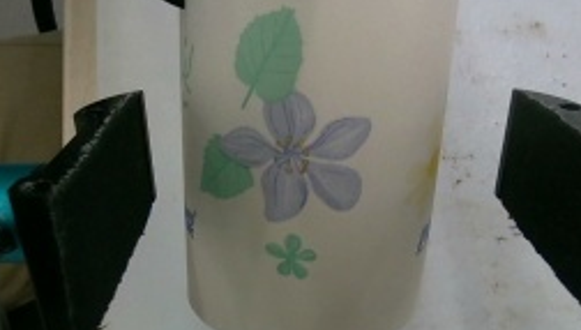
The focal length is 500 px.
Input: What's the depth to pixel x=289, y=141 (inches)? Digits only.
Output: 2.9
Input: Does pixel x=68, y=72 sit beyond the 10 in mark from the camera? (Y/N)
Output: N
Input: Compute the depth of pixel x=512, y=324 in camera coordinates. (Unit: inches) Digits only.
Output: 7.4
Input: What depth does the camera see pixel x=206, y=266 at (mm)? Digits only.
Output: 90
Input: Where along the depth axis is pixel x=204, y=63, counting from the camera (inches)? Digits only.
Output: 3.0
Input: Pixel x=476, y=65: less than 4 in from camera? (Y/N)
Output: N
